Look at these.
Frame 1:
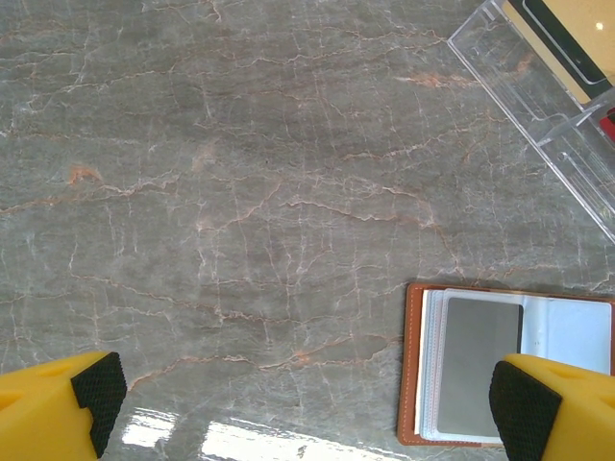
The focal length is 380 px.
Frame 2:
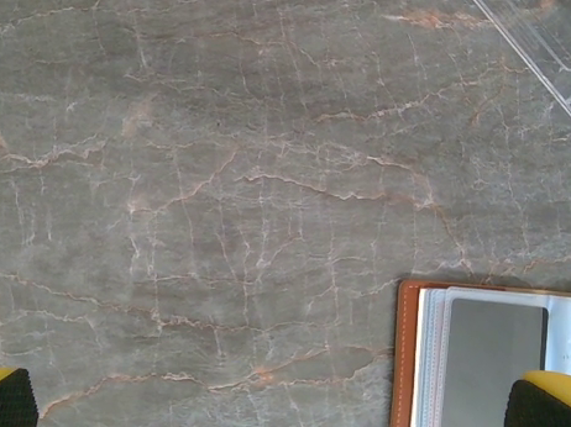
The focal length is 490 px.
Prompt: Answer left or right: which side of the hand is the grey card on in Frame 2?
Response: Right

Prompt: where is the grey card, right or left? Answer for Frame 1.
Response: Right

